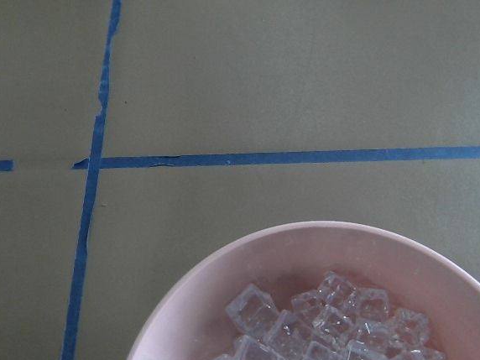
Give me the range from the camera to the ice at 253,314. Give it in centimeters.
24.4 centimeters.
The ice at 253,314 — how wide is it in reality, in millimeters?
28 millimeters.
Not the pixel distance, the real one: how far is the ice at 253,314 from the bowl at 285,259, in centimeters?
4.4 centimeters.
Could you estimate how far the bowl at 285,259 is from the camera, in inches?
9.0 inches.
